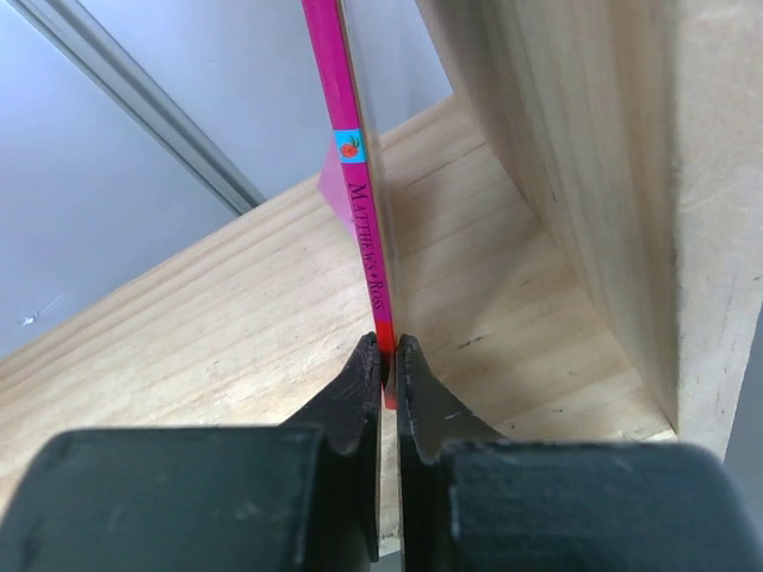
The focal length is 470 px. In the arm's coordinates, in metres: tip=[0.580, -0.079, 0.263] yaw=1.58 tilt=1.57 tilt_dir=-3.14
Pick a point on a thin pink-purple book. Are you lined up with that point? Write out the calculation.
Thin pink-purple book: at (355, 179)
Going straight down, the gripper lands at: (415, 376)
Offset right in the picture ≈ 0.025 m (as if seen from straight overhead; perspective puts the point's pixel left of the landing spot)
Offset up in the picture ≈ -0.011 m (as if seen from straight overhead; perspective puts the point's pixel above the landing spot)
Picture right, in the arm's axes = (cos(yaw), sin(yaw)) = (cos(1.58), sin(1.58)) = (-0.009, 1.000)
Picture up, in the arm's axes = (-sin(yaw), cos(yaw)) = (-1.000, -0.009)
Move = offset right × picture right + offset up × picture up = 0.025 × (-0.009, 1.000) + (-0.011) × (-1.000, -0.009) = (0.011, 0.025) m
New position = tip + move = (0.580, -0.079) + (0.011, 0.025) = (0.591, -0.054) m
Distance to move = √(0.011² + 0.025²) = 0.027 m
Lined up (within 0.02 m)? 0.027 ≥ 0.02, so no
